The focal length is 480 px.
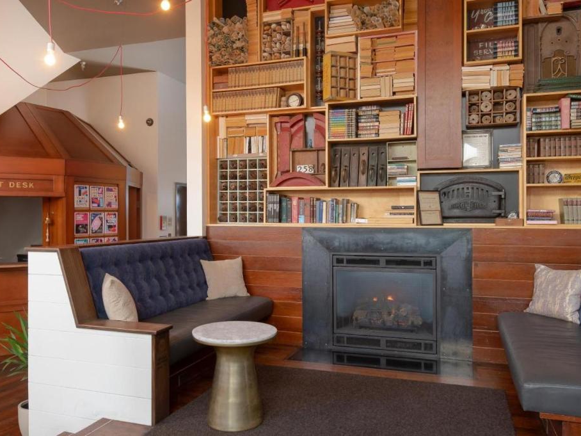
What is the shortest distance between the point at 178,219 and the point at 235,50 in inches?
170

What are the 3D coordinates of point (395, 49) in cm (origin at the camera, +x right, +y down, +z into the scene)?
(98, -158, 455)

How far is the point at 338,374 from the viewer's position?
3646 millimetres

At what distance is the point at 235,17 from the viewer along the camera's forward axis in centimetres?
500

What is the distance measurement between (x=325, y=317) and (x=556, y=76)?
2.90m

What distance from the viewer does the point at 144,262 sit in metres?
3.65

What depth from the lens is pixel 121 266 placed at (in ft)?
11.1

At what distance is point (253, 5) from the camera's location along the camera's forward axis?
500 centimetres

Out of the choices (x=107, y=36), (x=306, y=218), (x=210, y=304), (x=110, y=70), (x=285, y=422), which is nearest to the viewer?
(x=285, y=422)

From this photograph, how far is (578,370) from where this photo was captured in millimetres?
2334

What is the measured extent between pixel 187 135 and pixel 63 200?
2.52 metres

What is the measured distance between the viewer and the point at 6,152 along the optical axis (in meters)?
6.07

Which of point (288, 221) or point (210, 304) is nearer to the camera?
point (210, 304)

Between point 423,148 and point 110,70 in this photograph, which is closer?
point 423,148

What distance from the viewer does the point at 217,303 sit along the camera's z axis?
4096 millimetres

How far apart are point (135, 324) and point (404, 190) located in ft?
9.39

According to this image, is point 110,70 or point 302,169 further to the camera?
point 110,70

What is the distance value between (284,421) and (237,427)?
297mm

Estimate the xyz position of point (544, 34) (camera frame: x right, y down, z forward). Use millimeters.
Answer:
(2200, -1584, 4230)

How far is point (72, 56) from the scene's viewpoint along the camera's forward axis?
7.30 meters

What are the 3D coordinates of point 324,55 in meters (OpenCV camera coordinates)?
(0.32, -1.56, 4.65)

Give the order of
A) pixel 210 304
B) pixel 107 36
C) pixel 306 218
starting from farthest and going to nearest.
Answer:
pixel 107 36 → pixel 306 218 → pixel 210 304

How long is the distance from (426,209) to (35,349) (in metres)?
3.25
